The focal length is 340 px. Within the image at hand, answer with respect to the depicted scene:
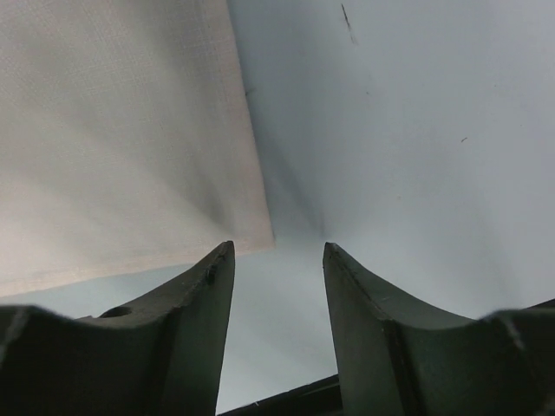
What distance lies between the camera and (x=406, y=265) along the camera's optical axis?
167 mm

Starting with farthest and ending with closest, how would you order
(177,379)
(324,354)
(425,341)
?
(324,354), (177,379), (425,341)

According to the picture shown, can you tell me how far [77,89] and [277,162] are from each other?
0.262ft

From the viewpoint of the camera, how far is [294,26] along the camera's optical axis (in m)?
0.109

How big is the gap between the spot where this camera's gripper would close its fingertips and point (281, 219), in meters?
0.014

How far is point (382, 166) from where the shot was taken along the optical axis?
0.448 feet

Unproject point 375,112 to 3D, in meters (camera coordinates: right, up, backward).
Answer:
(0.035, 0.036, -0.124)

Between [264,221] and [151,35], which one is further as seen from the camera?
[264,221]

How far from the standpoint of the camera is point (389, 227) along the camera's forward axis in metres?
0.154

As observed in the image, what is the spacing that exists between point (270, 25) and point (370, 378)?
106 mm

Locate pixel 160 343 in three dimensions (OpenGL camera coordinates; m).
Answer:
(-0.022, -0.024, -0.062)

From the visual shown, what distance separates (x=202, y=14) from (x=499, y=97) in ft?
0.346

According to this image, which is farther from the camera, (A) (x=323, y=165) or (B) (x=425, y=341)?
(A) (x=323, y=165)

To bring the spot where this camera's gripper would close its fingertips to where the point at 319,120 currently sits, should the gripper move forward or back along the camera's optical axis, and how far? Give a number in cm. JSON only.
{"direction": "back", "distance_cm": 2.3}

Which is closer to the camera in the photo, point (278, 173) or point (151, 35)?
point (151, 35)

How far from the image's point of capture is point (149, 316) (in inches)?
2.73

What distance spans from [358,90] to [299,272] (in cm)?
9.4

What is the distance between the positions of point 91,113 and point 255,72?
67 millimetres

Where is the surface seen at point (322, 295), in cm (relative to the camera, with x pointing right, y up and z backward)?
(2.2, -4.6, -18.3)

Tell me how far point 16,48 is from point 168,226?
0.287ft

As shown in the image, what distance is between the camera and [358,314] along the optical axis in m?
0.084

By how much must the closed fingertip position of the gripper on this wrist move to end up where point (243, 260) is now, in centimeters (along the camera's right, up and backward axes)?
(-1.8, -0.8, -2.2)

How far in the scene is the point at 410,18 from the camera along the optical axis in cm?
10.6

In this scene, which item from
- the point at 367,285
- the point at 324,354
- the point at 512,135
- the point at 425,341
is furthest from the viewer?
the point at 324,354

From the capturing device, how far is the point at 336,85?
0.391 feet

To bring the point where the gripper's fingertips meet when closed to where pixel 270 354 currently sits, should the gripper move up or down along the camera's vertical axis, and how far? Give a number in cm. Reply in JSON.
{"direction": "down", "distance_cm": 7.6}

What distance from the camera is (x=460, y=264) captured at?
0.165 meters
